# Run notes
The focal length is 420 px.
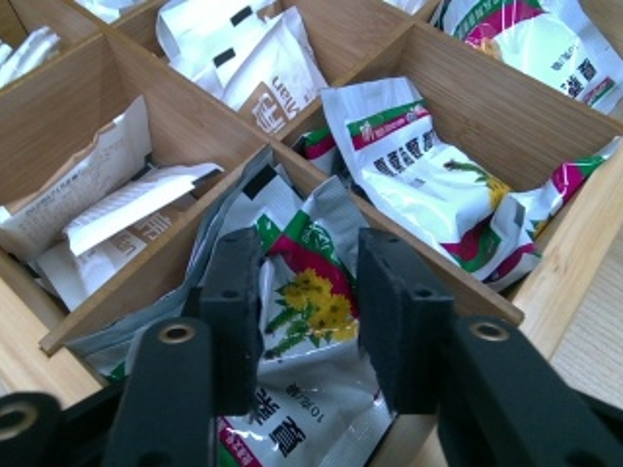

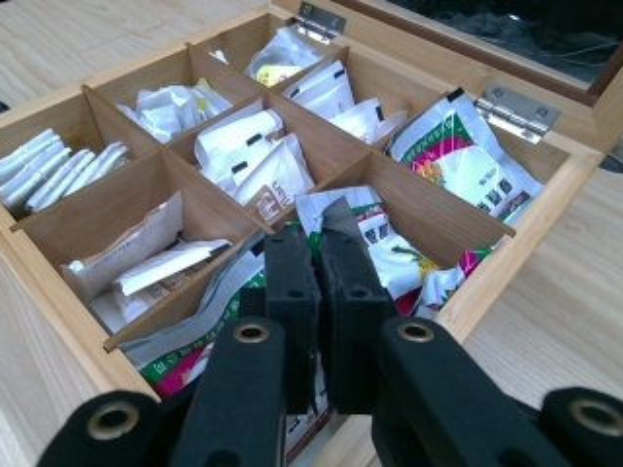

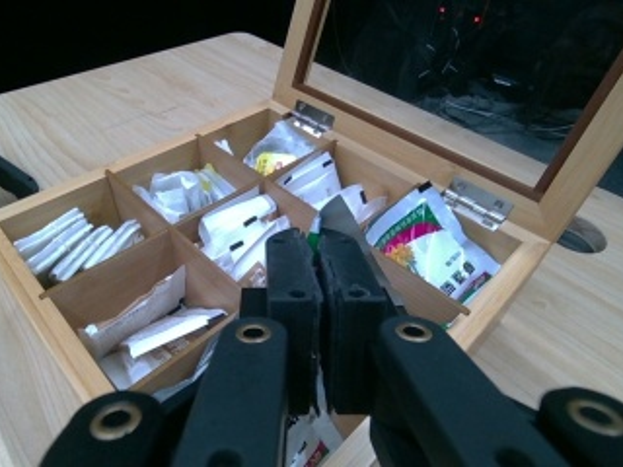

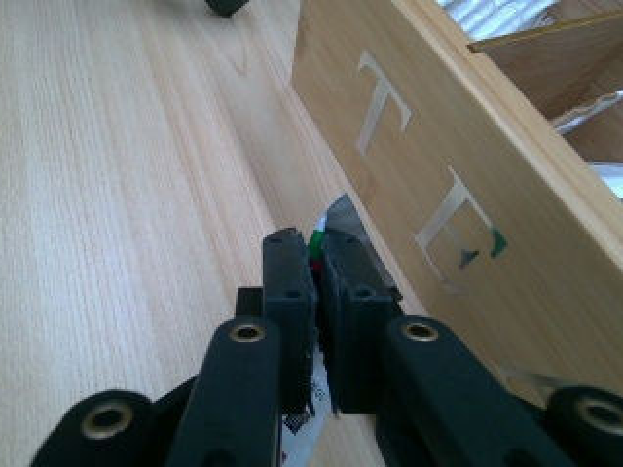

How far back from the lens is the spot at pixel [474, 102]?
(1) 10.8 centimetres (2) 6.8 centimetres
1
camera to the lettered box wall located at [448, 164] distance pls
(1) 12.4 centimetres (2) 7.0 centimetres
1
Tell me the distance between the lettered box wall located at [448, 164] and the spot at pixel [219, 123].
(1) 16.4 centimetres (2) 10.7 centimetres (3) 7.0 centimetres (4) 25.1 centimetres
2
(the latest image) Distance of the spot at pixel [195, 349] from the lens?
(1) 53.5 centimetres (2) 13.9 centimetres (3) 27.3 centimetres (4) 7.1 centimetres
2
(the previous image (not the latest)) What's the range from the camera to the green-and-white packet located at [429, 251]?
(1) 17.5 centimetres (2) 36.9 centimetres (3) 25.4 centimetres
3
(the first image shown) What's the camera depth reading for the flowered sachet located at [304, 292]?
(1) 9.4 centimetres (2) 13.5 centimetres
1
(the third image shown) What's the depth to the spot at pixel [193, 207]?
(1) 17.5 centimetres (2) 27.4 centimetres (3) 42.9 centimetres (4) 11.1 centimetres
2
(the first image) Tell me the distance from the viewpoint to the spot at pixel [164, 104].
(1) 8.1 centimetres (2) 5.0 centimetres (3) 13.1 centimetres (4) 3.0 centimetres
3
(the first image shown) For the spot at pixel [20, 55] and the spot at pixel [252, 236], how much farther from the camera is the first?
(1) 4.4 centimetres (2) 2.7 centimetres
1
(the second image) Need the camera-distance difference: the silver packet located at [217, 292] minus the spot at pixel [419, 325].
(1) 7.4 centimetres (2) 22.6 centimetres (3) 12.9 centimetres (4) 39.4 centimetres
1
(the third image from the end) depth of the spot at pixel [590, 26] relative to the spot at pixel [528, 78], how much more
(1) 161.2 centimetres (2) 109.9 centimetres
1
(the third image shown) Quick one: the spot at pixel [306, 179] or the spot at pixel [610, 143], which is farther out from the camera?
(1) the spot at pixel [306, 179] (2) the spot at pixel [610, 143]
1
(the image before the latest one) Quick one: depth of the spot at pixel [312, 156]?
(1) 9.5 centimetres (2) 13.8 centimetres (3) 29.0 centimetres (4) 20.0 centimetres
3
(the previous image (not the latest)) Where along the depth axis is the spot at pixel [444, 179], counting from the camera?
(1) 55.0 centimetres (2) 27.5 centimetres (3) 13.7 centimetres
2
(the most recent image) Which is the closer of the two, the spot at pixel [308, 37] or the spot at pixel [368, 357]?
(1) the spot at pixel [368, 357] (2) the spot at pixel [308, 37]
1
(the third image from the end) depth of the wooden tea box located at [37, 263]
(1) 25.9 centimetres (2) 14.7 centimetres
2
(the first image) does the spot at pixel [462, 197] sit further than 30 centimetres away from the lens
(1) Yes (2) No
2
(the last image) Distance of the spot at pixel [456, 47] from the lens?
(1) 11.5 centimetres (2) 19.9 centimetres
1
